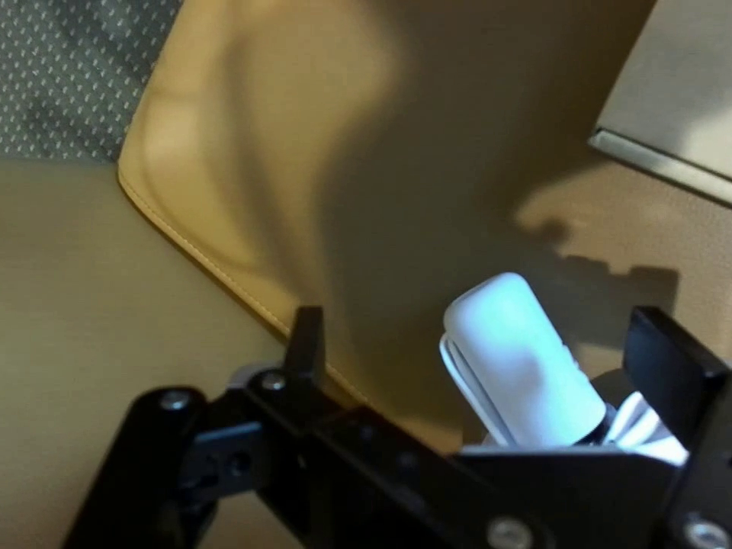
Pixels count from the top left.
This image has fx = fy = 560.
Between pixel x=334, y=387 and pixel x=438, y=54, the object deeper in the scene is pixel x=334, y=387.
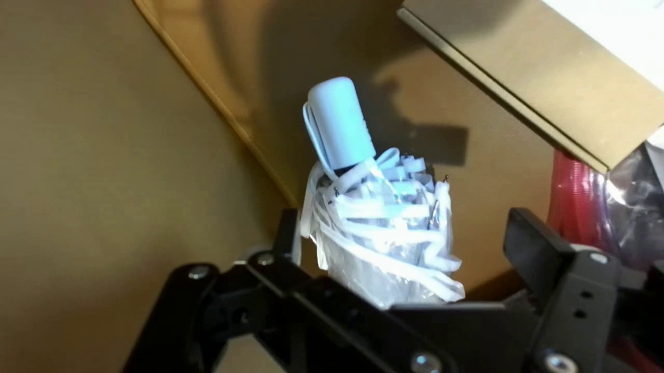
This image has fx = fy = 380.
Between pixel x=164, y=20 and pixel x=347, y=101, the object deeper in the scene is pixel x=164, y=20.
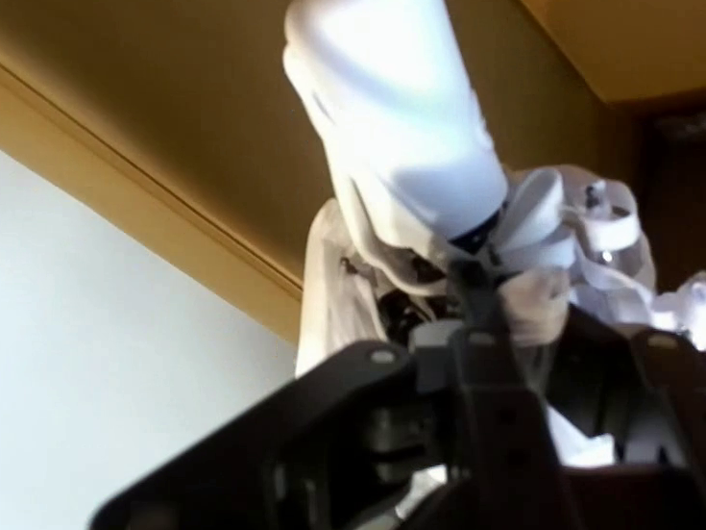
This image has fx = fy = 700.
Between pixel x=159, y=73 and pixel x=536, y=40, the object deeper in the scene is pixel x=536, y=40.
